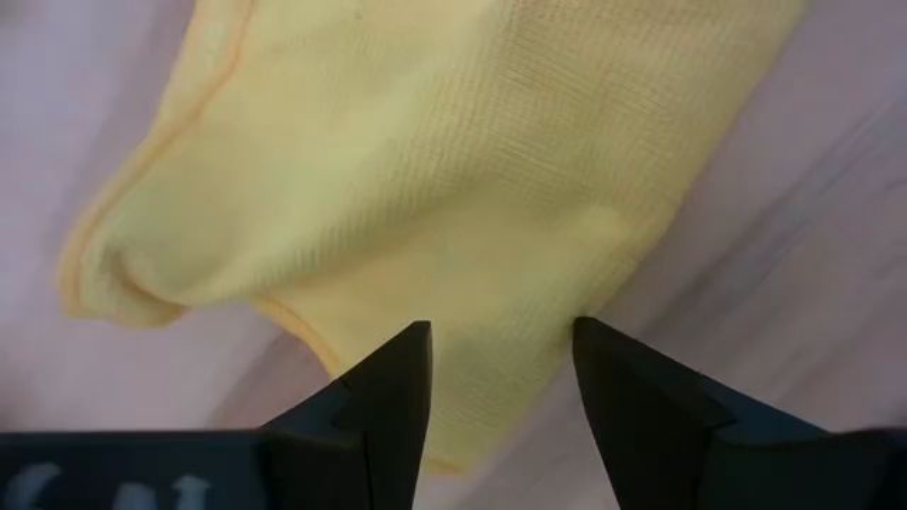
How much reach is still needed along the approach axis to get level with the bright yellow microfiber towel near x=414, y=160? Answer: approx. 0.4 inches
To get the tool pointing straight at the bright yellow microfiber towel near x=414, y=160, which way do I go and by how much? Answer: 0.8 inches left / 1.6 inches up
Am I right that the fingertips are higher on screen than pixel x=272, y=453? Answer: yes
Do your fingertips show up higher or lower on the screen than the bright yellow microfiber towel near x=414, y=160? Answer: lower
